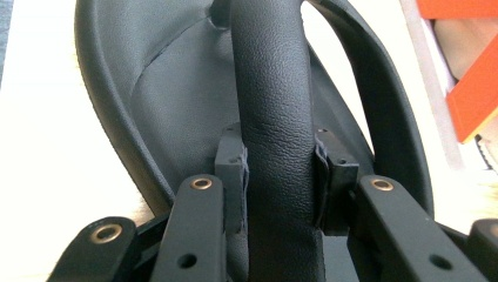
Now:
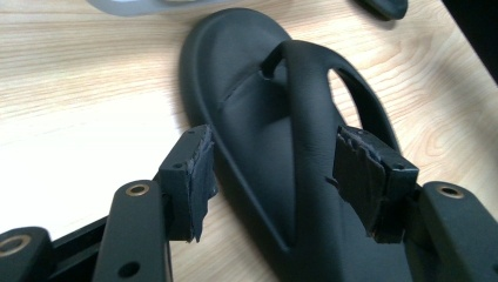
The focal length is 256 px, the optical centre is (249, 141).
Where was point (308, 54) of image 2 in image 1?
out of view
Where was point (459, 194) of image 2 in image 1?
on the gripper
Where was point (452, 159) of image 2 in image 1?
out of view
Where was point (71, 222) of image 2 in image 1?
out of view
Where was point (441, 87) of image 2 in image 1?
out of view
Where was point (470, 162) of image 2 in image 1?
out of view
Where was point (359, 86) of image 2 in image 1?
moved
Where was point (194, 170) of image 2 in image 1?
on the gripper
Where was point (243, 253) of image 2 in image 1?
out of view
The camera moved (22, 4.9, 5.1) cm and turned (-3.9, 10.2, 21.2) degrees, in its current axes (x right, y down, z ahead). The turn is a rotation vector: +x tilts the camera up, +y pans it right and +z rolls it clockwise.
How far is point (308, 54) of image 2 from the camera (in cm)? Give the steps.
Match in image 1: out of view, so can't triangulate
Depth by eye ≈ 15.5 cm
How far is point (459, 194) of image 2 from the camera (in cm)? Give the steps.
Match in image 1: it moves with the camera, so can't triangulate
Depth by eye ≈ 6.7 cm
